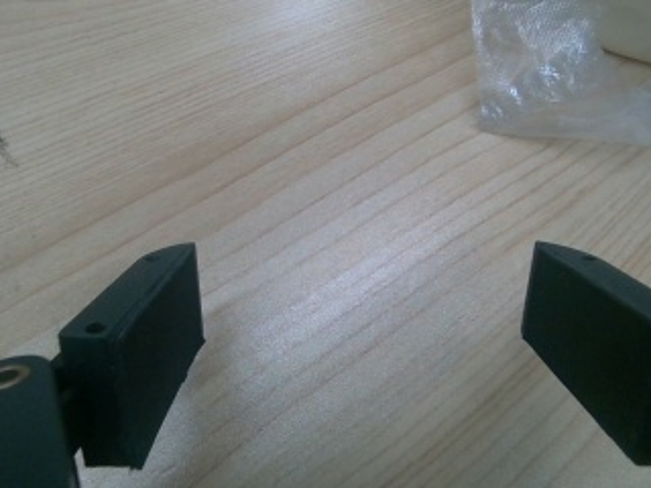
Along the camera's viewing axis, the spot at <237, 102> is 15.0 centimeters out.
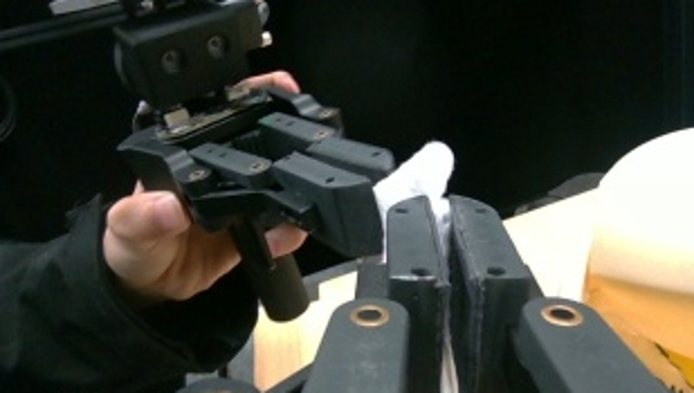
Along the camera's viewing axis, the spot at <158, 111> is 21.5 centimeters out.
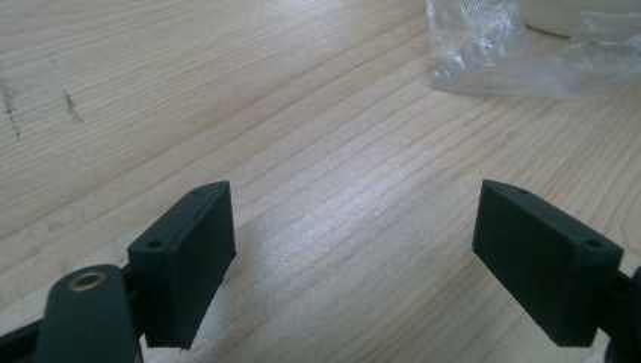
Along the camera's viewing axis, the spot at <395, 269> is 11.3 centimeters out.
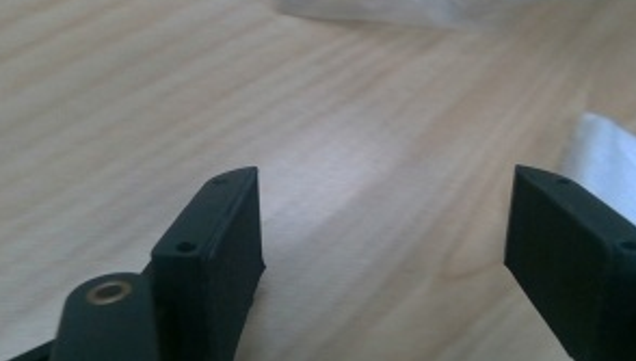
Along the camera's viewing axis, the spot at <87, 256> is 11.4 centimeters out.
